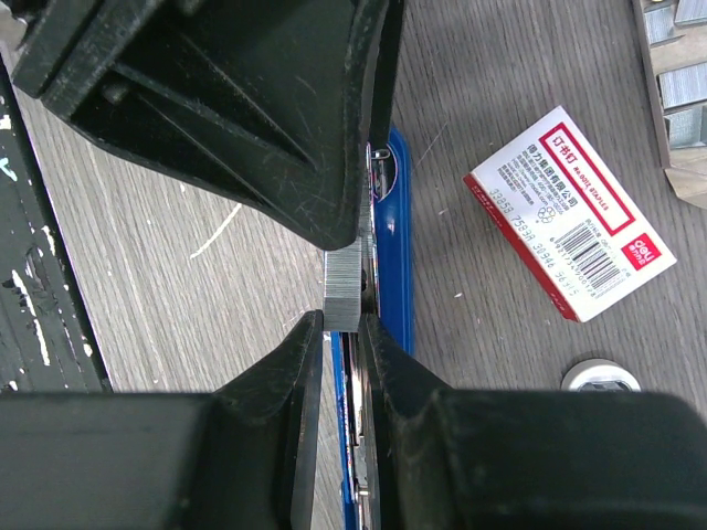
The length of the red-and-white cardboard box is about 7 centimetres.
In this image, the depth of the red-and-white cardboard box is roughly 15 centimetres.
